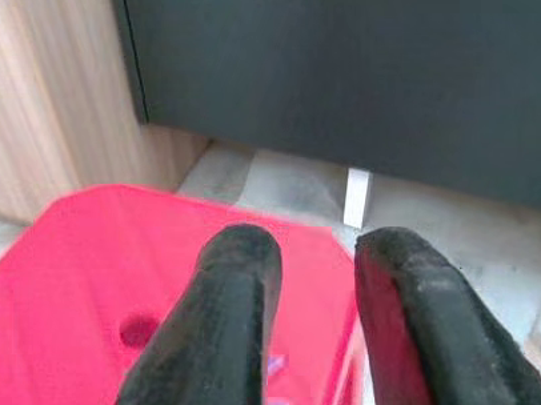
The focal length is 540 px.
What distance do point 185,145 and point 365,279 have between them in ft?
3.36

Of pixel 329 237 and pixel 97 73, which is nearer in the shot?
pixel 329 237

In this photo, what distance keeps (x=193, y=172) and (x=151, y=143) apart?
8.15 inches

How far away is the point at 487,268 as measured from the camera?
3.178 ft

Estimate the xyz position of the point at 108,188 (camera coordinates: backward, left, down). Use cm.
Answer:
(-45.3, 13.5, -1.1)

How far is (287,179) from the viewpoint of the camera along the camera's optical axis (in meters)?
1.16

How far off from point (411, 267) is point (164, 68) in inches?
31.57

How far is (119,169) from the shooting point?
2.934 ft

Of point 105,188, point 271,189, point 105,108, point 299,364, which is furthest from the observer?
point 271,189

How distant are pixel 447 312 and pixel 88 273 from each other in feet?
1.17

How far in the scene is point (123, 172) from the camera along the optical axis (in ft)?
2.96

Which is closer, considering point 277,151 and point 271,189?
point 277,151

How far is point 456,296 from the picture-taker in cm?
6.8

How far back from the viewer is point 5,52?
26.82 inches

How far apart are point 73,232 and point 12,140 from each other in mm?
453

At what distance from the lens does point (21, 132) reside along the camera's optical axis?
0.78 metres

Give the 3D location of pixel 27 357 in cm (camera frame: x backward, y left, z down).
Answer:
(-33.9, 15.5, 9.9)

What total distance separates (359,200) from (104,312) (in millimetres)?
692

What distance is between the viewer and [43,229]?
42.1cm

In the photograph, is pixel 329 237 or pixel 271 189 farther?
pixel 271 189

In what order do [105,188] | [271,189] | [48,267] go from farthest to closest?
[271,189]
[105,188]
[48,267]

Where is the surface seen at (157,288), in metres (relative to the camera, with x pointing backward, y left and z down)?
(-0.373, 0.079, 0.060)

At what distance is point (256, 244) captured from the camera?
84 millimetres
